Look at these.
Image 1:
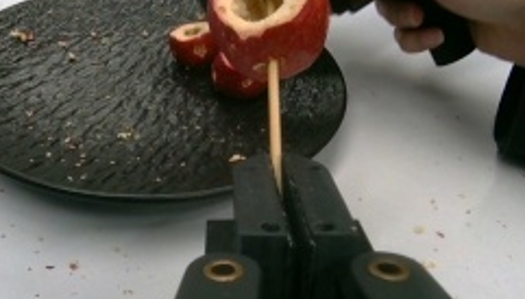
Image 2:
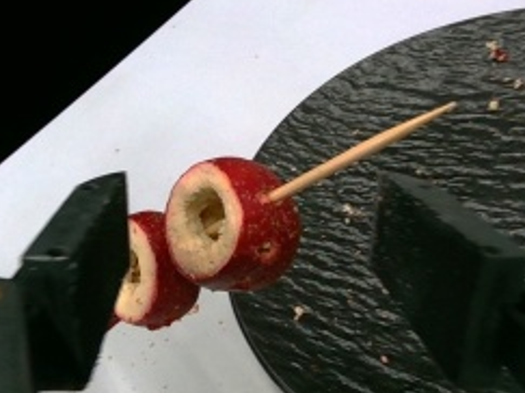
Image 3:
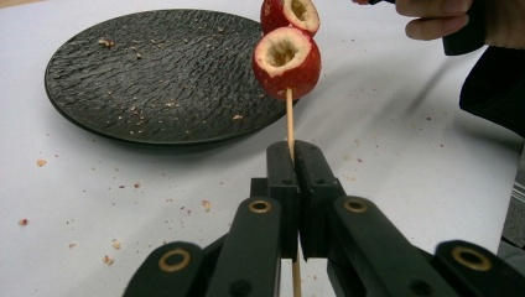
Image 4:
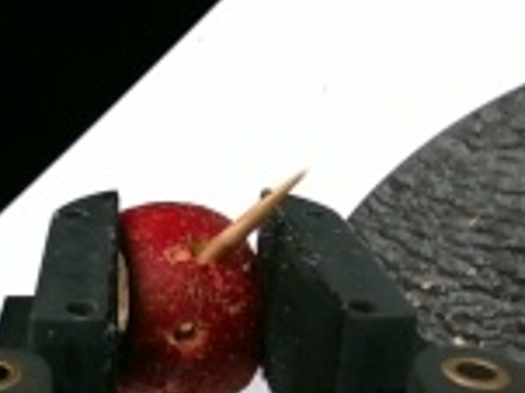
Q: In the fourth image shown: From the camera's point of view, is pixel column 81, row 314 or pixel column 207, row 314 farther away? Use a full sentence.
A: Comparing how far pixel column 207, row 314 and pixel column 81, row 314 are from the camera, the farther is pixel column 207, row 314.
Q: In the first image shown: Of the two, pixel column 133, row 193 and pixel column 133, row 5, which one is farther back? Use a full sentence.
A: Of pixel column 133, row 193 and pixel column 133, row 5, the one farther from the camera is pixel column 133, row 5.
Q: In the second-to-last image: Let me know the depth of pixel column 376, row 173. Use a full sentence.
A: The distance from the camera to pixel column 376, row 173 is 0.195 metres.
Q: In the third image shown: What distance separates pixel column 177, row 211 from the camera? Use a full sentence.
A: Pixel column 177, row 211 appears at a camera distance of 0.159 metres.
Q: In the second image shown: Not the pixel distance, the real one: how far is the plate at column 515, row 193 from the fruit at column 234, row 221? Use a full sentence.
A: The distance of the plate at column 515, row 193 from the fruit at column 234, row 221 is about 0.130 metres.
